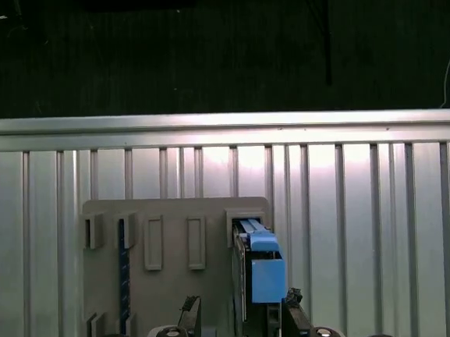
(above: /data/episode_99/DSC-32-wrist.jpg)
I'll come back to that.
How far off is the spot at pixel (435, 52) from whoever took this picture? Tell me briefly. 1178 mm.
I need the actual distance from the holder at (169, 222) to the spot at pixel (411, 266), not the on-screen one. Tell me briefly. It comes to 275 mm.
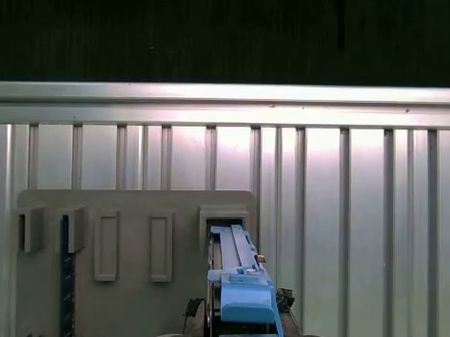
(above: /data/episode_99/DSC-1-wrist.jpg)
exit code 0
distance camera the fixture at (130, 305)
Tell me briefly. The camera is 321 mm from the fixture at (130, 305).
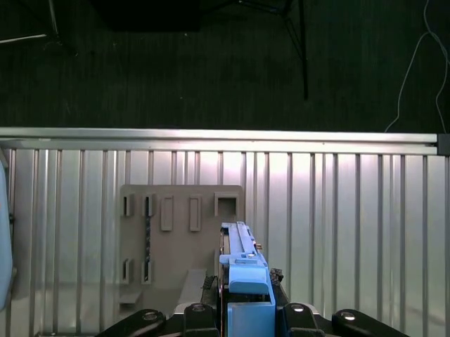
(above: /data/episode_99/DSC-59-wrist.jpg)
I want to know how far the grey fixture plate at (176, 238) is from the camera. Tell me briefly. Looks like 462 mm.
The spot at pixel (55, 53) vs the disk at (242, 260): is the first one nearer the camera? No
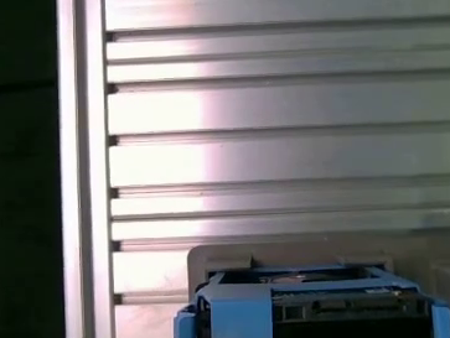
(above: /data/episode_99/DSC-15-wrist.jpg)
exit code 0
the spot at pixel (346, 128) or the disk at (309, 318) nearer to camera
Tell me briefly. The disk at (309, 318) is the nearer one.
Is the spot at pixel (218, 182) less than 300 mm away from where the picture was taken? No
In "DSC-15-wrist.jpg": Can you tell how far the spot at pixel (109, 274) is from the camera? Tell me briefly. 369 mm from the camera.
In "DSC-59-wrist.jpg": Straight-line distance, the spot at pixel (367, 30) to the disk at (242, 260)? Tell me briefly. Close to 1520 mm.
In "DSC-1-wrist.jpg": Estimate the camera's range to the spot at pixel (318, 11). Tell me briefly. Maybe 1140 mm.
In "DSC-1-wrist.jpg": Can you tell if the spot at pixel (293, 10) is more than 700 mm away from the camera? Yes
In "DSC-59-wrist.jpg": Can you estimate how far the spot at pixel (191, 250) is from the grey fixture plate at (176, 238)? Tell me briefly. Roughly 33 mm in a straight line.
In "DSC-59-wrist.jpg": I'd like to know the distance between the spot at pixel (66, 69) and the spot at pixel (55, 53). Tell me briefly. That's roughly 94 mm.
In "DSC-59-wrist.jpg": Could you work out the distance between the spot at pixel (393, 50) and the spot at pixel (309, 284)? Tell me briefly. roughly 1311 mm
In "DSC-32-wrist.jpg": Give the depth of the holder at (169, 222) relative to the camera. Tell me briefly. The holder at (169, 222) sits about 335 mm away.
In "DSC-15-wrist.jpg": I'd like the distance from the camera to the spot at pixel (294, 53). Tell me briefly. 370 mm.
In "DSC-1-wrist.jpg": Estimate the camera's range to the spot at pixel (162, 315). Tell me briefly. It's roughly 323 mm from the lens.
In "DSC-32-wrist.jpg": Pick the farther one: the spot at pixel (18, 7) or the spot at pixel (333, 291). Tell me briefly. My answer is the spot at pixel (18, 7).
